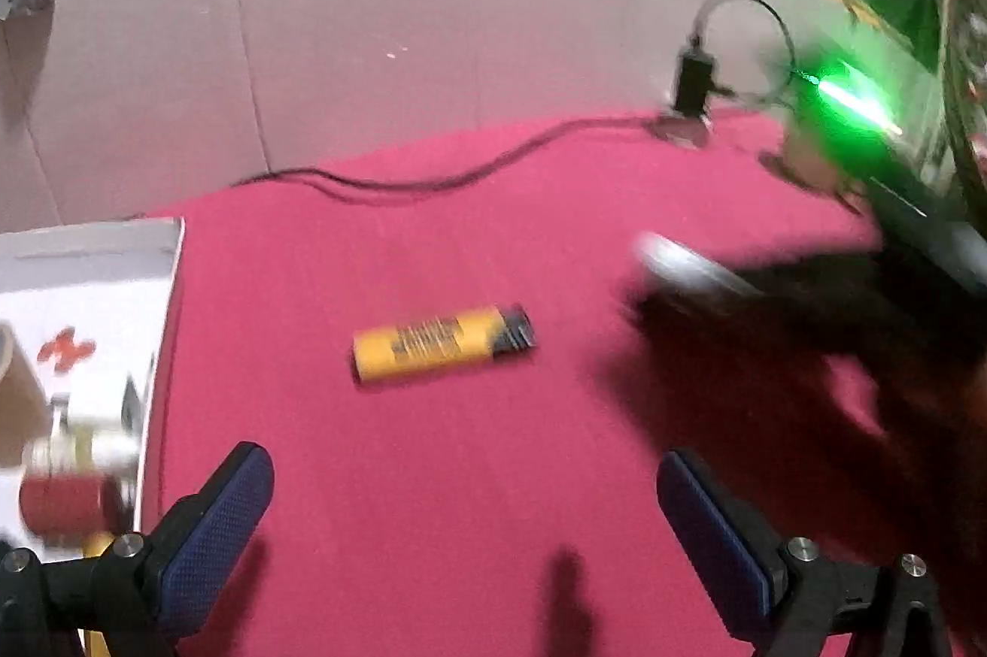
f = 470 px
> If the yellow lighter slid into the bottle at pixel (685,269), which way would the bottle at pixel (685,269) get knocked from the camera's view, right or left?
right
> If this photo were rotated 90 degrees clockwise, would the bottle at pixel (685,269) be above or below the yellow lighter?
below
